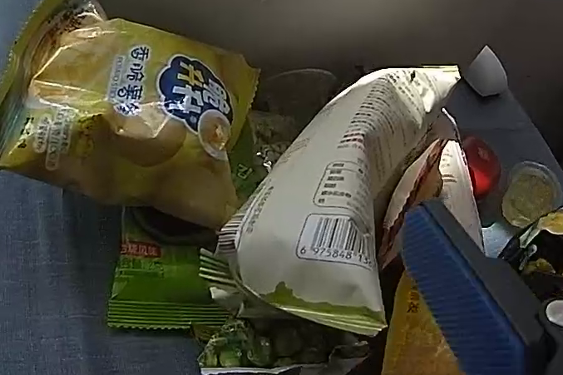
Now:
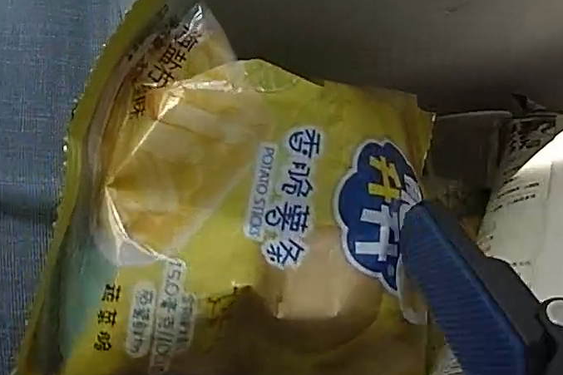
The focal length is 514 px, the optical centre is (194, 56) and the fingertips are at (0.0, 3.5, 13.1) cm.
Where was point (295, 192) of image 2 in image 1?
[134, 79]
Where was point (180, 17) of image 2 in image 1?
[79, 3]
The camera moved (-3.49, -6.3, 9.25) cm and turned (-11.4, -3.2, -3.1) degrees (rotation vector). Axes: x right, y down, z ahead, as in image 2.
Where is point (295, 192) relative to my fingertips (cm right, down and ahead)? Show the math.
In image 1: (134, 79)
Lens distortion: small
Corrected for the turn = (134, 79) rotated by (11.4, 3.2, 3.1) degrees = (164, -26)
Disparity in y = -26 − 192 = -218 px
Pixels from centre = -26 − 56 = -82 px
Depth = (focal length × move down − pixels from centre × move ahead) ÷ disparity = (514 × (-6.3) − (-82) × 9.25) ÷ (-218) = (-3238.2 − (-758.5)) ÷ (-218) = -2479.7 ÷ (-218) = 11.4 cm
Right of the camera = (x − centre x) × depth ÷ focal length = (295 − 194) × 11.4 ÷ 514 = 2.2 cm
Down from the camera = (y − centre y) × depth ÷ focal length = (192 − 56) × 11.4 ÷ 514 = 3.0 cm
Offset = (right, down, depth) − fingertips = (2.2, 3.0, 11.4) − (0.0, 3.5, 13.1) = (2.2, -0.5, -1.7) cm
If I closed now, would that point be between the fingertips? maybe
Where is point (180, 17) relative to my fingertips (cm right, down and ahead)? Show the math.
In image 1: (79, 3)
Lens distortion: small
Corrected for the turn = (79, 3) rotated by (11.4, 3.2, 3.1) degrees = (111, -108)
Disparity in y = -108 − 17 = -125 px
Pixels from centre = -108 − 56 = -164 px
Depth = (focal length × move down − pixels from centre × move ahead) ÷ disparity = (514 × (-6.3) − (-164) × 9.25) ÷ (-125) = (-3238.2 − (-1517)) ÷ (-125) = -1721.2 ÷ (-125) = 13.8 cm
Right of the camera = (x − centre x) × depth ÷ focal length = (180 − 194) × 13.8 ÷ 514 = -0.4 cm
Down from the camera = (y − centre y) × depth ÷ focal length = (17 − 56) × 13.8 ÷ 514 = -1.0 cm
Offset = (right, down, depth) − fingertips = (-0.4, -1.0, 13.8) − (0.0, 3.5, 13.1) = (-0.4, -4.5, 0.7) cm
If I closed now, would that point be between the fingertips? no
